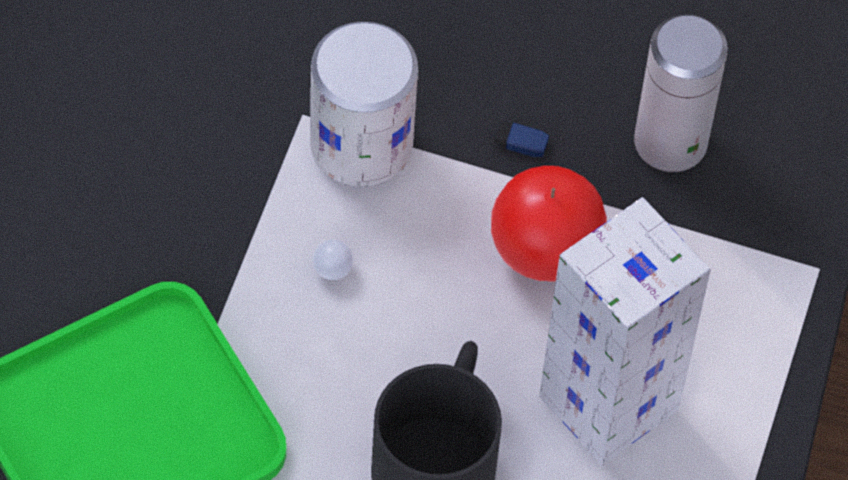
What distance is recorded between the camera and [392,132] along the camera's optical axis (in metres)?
2.378

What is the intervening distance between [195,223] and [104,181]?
74 millimetres

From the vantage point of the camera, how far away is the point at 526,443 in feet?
7.675

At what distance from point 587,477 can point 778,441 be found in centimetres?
13.6

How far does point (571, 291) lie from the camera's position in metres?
2.201

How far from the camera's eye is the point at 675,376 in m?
2.296

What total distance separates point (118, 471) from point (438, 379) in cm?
22.8

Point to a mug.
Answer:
(437, 424)

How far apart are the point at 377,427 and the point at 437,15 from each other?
0.392 meters

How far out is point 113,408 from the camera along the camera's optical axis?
233.7cm

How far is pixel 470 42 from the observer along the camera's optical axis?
250.1 cm

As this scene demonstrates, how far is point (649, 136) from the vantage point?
2.421 metres

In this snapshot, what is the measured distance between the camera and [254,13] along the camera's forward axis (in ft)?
8.225

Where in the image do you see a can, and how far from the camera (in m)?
[363, 103], 2.341 m

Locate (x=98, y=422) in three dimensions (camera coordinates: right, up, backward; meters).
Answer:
(-0.223, -0.125, -2.332)

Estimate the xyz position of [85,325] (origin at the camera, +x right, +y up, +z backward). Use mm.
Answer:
(-235, -59, -2359)

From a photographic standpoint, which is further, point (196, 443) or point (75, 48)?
point (75, 48)
